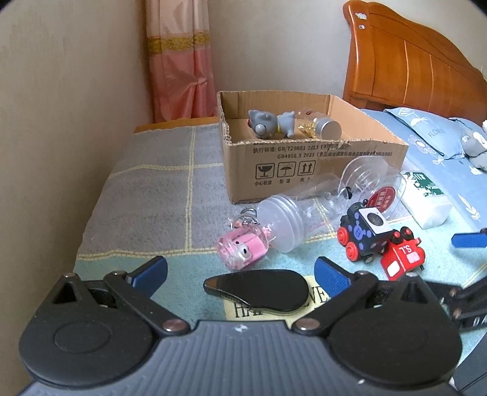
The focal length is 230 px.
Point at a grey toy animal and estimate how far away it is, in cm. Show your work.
Location: (264, 122)
Edges: (247, 123), (294, 125)
Size in pixels = sqrt((294 - 247)^2 + (125 - 123)^2) = 47 px
Actual size: about 7.1 cm
Distance from the camera = focal length * actual size / size in pixels = 230 * 7.1 / 47 = 34.7 cm
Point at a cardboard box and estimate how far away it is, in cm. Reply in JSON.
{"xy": [261, 169], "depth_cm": 23.0}
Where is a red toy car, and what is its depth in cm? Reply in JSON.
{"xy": [403, 255], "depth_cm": 17.0}
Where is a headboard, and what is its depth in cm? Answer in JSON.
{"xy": [401, 62], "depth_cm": 78.9}
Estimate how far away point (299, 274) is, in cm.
19.4
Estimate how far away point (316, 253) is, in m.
0.21
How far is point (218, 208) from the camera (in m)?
0.25
